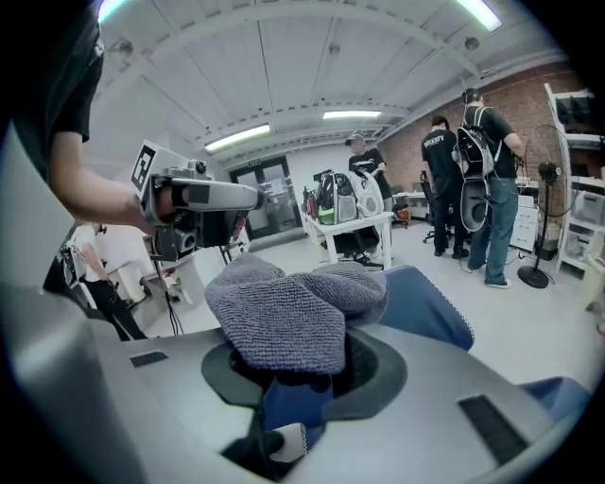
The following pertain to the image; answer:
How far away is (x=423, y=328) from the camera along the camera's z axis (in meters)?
0.217

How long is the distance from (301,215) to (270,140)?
7.925 feet

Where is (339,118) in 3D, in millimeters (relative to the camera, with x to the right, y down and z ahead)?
(874, -3107, 2826)

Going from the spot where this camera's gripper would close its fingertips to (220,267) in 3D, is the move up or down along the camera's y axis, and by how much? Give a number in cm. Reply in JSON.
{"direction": "down", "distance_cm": 44.1}

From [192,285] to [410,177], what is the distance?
216.88 inches

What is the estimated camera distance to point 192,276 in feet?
6.412

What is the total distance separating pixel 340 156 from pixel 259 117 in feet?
9.536

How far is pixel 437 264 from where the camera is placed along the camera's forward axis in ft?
4.705

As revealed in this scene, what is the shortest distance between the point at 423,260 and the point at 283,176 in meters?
4.353

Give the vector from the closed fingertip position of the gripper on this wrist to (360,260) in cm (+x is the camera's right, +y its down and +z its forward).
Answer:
(80.2, 17.6, 184.0)

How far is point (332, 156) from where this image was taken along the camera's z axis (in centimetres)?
422.9

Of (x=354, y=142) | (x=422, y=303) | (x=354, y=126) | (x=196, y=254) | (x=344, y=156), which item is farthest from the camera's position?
(x=344, y=156)

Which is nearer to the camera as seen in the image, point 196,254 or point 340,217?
point 340,217

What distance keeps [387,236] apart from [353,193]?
1.581ft

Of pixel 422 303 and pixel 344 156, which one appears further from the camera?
pixel 344 156

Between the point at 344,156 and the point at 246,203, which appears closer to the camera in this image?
the point at 246,203

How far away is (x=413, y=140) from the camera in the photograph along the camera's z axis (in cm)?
269.6

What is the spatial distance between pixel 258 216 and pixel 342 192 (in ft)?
13.392

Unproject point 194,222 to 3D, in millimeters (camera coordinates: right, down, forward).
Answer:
(-144, -28, 160)

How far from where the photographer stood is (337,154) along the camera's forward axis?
4216 mm

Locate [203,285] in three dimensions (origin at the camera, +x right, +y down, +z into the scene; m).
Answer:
(-1.758, 0.728, 2.158)

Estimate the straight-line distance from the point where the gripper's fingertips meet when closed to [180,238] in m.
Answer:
0.156

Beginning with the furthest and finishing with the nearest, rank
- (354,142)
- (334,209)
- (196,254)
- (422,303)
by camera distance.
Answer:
1. (196,254)
2. (354,142)
3. (334,209)
4. (422,303)

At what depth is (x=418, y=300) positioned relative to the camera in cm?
22.5

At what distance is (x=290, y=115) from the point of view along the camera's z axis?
7.591ft

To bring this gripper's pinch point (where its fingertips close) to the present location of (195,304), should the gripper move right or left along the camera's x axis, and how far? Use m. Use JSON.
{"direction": "left", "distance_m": 1.708}

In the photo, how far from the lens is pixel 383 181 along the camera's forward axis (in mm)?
1645
